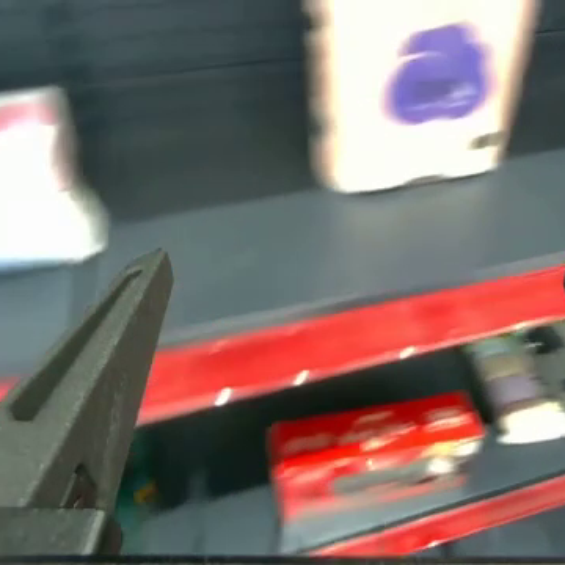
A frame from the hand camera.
**Question:** What's the real length of the red box seen at (368, 455), longest dimension in cm?
**Answer:** 25

